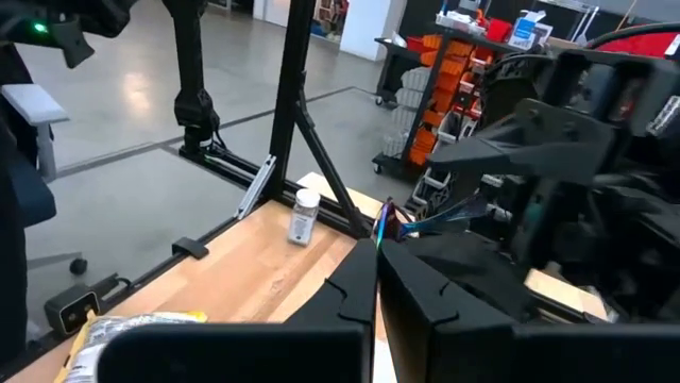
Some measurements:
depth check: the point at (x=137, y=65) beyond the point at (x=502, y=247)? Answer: yes
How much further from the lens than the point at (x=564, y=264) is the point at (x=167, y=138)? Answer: The point at (x=167, y=138) is farther by 244.4 cm.
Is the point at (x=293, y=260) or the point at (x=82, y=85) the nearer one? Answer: I'd say the point at (x=293, y=260).
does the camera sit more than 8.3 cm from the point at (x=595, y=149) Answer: yes
